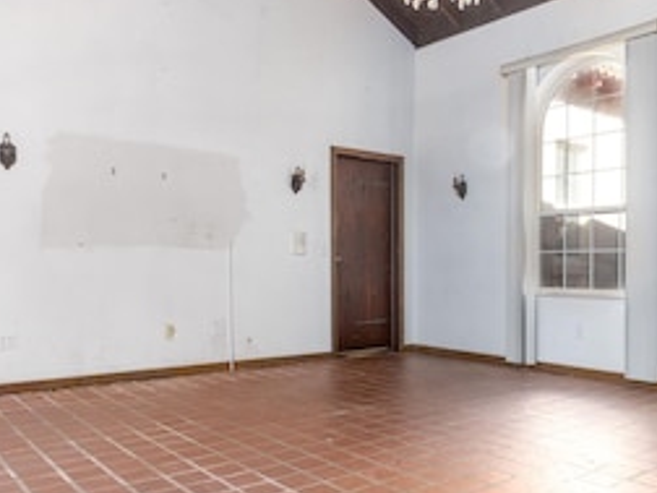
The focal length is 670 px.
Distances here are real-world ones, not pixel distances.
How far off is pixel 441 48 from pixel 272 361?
3.93 m

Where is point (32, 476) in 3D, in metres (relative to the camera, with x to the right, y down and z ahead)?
(-1.43, 1.13, 3.39)

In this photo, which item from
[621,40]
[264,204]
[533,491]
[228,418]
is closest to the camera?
[533,491]

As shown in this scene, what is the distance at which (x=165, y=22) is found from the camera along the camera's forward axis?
6.20m

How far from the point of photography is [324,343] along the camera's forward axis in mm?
7073

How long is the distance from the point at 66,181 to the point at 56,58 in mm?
982

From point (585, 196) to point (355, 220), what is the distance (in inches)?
97.5

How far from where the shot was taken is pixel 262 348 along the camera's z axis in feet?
21.8

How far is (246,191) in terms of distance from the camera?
6597 millimetres

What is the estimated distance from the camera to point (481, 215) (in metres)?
6.97

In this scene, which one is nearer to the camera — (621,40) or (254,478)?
(254,478)

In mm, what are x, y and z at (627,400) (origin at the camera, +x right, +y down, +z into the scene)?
(2287, 1177, 4874)

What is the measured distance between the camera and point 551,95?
6.46m

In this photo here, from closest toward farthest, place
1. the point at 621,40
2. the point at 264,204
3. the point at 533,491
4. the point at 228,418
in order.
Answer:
1. the point at 533,491
2. the point at 228,418
3. the point at 621,40
4. the point at 264,204

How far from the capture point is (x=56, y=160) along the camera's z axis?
5647 mm

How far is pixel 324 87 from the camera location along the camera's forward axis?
7.18 m

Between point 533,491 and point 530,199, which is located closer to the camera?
point 533,491

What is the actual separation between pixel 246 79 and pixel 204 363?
2.75 metres

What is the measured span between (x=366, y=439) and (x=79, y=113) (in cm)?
365

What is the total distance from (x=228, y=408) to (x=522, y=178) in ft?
12.0

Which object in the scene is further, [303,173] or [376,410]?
[303,173]

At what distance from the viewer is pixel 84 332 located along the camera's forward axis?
5.73m

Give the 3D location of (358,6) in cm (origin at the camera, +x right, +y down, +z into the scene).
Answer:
(37, -262, 746)
